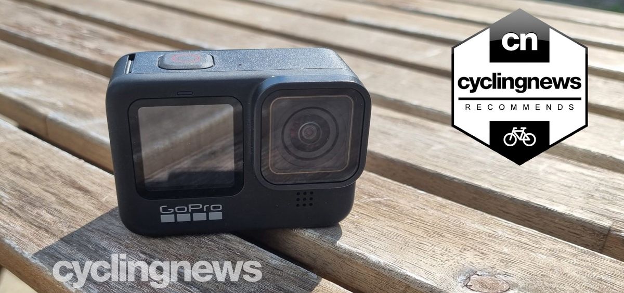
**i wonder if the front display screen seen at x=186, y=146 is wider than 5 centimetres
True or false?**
False

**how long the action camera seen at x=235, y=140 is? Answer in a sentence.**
The true length of the action camera seen at x=235, y=140, not its pixel size, is 7.0 centimetres.

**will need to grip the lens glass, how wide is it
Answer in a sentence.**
To grasp the lens glass, the gripper must open about 2.7 centimetres.

